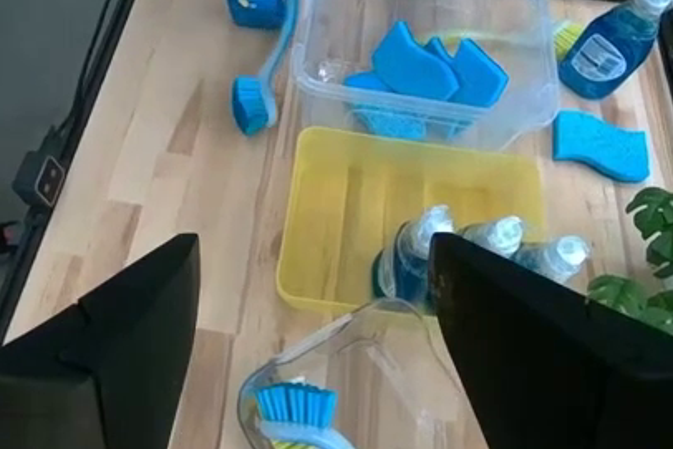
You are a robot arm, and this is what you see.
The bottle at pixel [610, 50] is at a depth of 618 millimetres.
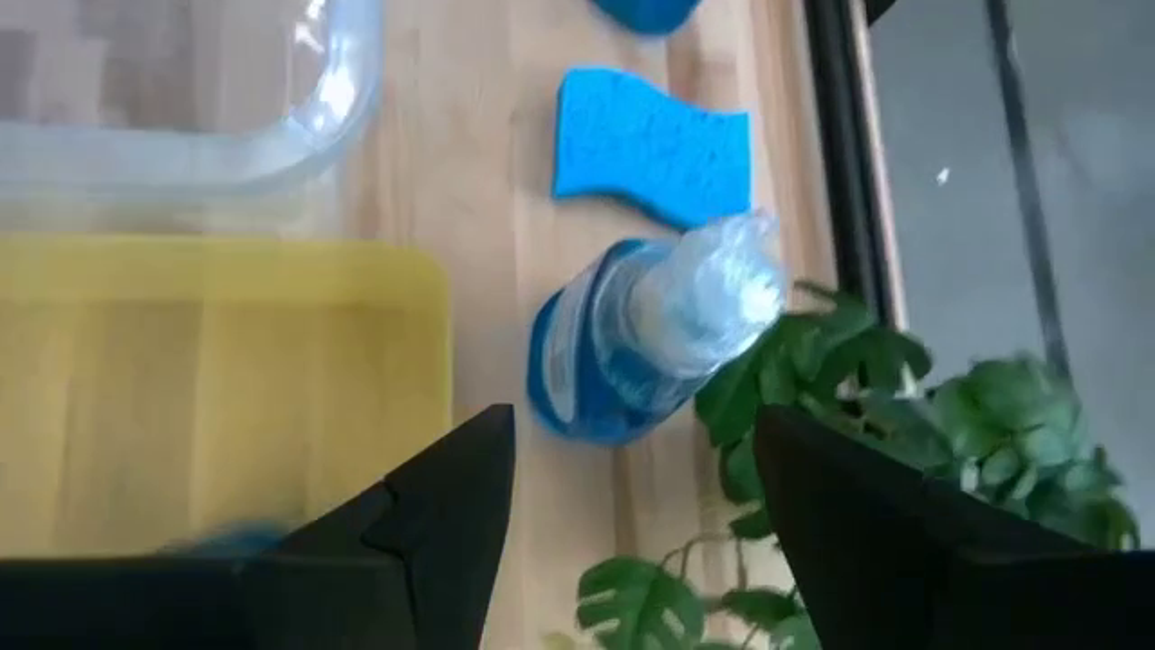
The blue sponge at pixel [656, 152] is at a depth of 296 millimetres.
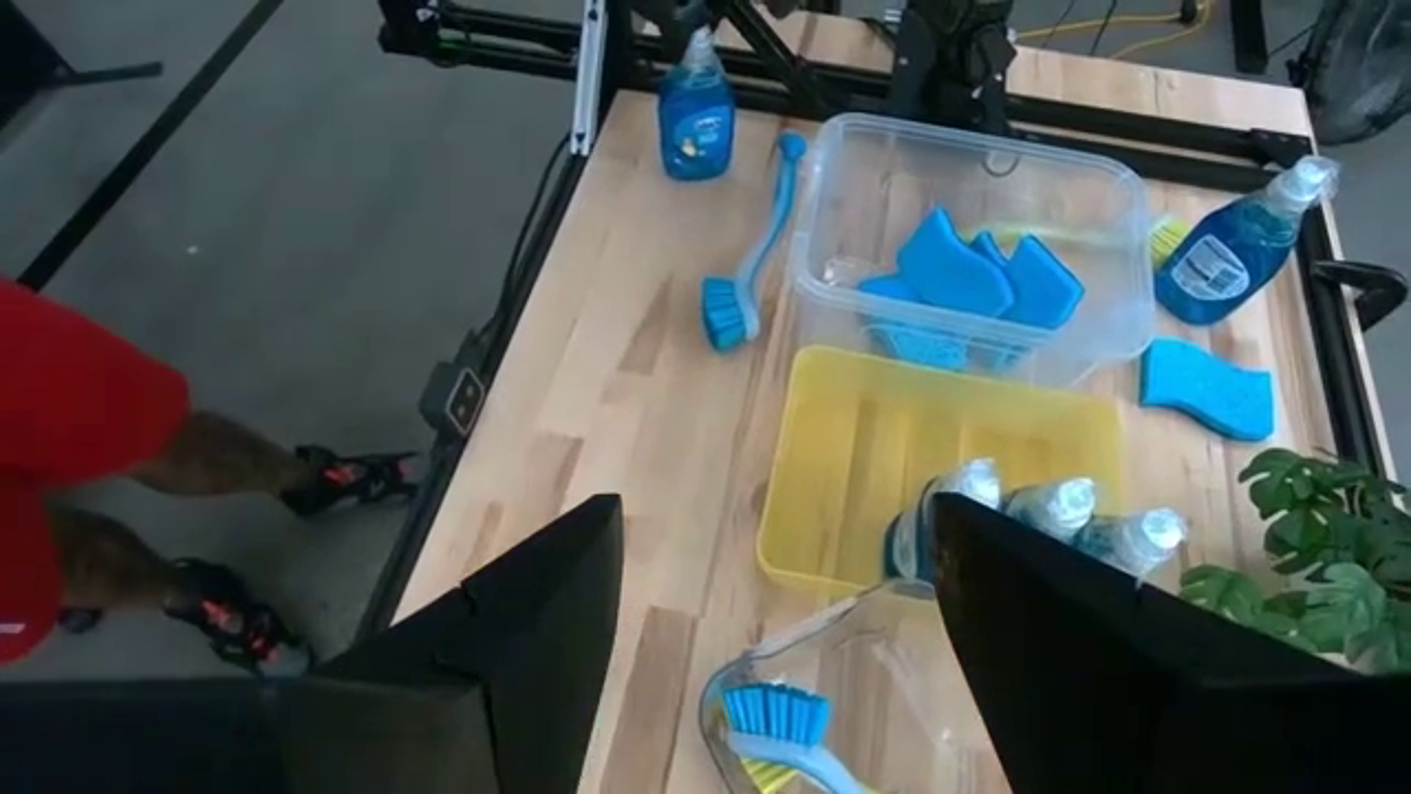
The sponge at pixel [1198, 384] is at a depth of 613 millimetres.
